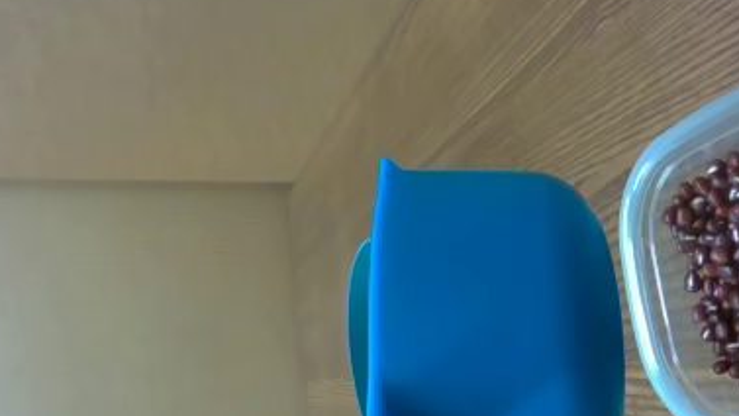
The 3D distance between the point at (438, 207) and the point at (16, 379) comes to 112.3 centimetres.
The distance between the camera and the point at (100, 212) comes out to 109.9 centimetres.
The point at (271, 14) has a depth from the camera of 65.7 centimetres.
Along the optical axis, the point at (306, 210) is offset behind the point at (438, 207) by 100.5 centimetres.
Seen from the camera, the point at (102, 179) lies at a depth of 107.3 centimetres.
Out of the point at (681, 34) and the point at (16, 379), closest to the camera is the point at (681, 34).
